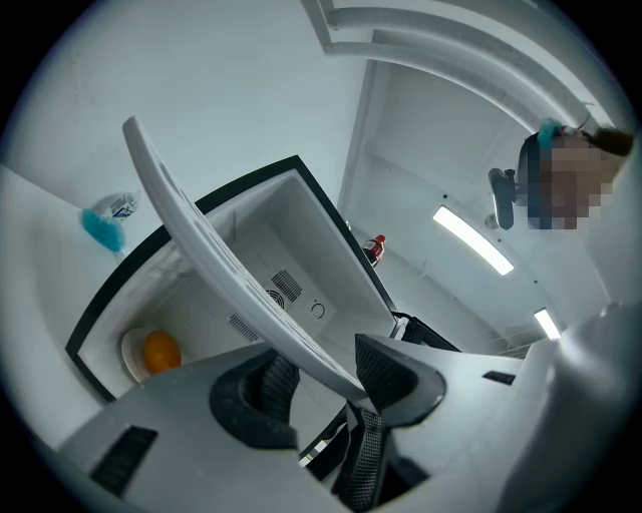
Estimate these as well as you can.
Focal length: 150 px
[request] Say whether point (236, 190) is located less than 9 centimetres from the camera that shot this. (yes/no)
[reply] no
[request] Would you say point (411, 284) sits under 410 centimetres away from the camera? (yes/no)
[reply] yes
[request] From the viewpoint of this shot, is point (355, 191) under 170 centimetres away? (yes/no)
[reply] no
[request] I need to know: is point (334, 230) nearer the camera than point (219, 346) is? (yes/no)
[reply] yes
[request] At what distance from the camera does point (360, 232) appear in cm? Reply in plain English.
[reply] Somewhere near 289.2 centimetres.
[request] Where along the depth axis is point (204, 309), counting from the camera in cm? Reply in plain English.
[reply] The camera is 27.9 centimetres from point (204, 309).
